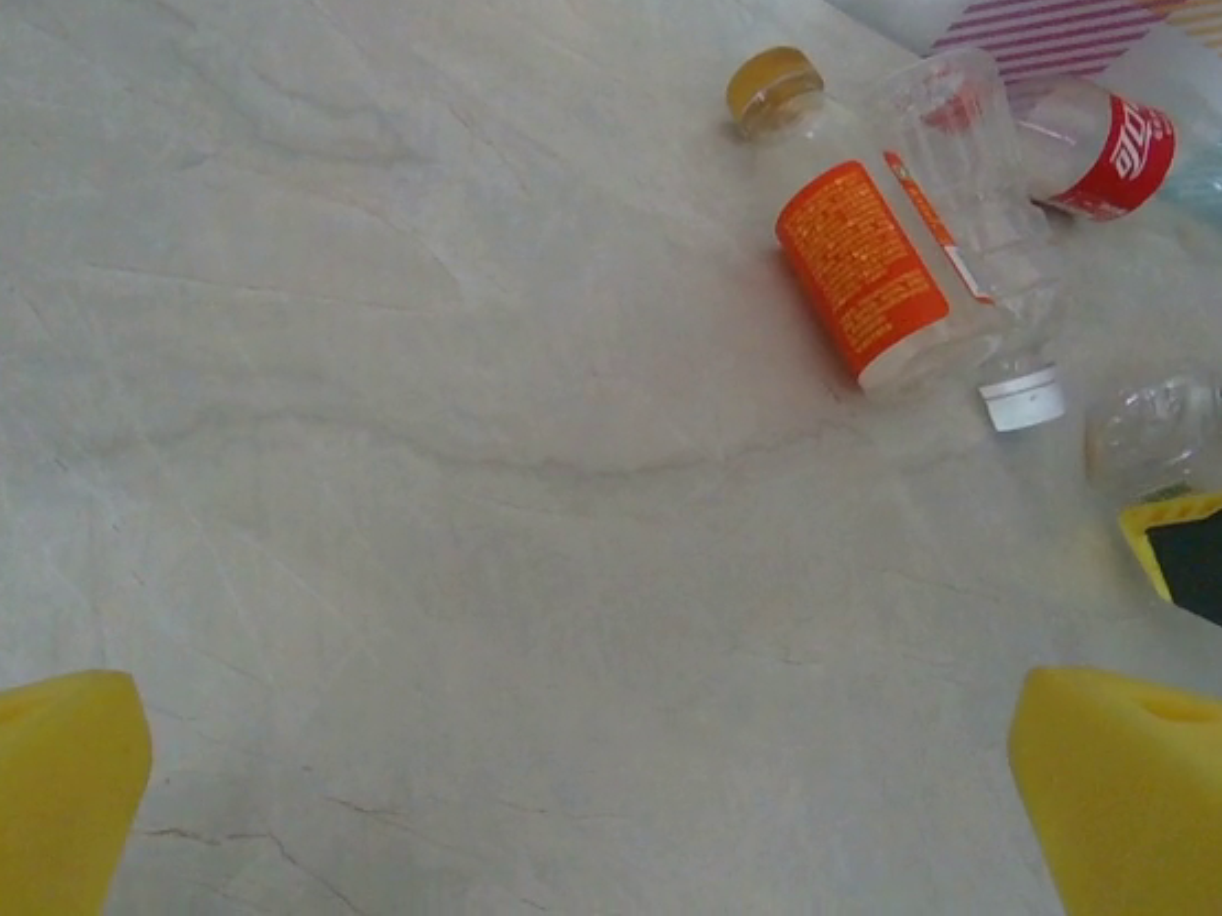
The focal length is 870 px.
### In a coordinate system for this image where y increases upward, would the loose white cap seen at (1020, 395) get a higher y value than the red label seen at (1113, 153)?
no

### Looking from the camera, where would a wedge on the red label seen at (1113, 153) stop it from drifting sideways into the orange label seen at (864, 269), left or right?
left

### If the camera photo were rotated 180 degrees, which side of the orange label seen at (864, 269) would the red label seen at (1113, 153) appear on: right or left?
left

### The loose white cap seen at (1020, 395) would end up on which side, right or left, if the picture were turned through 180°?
left

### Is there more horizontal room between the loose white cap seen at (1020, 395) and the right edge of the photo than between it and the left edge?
no

